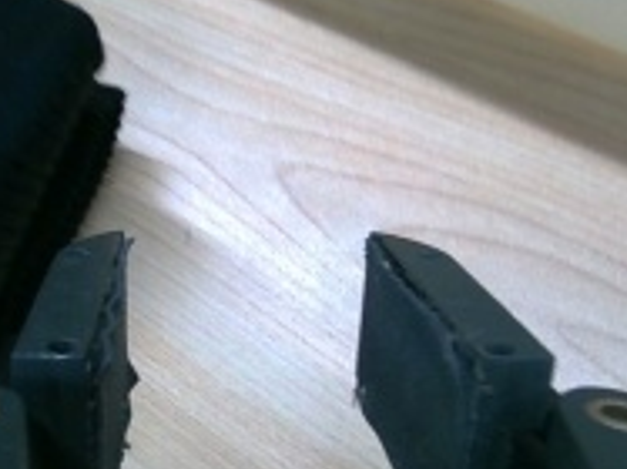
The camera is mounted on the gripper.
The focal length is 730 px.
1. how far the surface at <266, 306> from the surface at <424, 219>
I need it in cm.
3.9
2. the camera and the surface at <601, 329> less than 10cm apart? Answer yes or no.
No.
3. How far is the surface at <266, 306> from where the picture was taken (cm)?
16.1
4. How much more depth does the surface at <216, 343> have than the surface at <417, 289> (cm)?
7.7
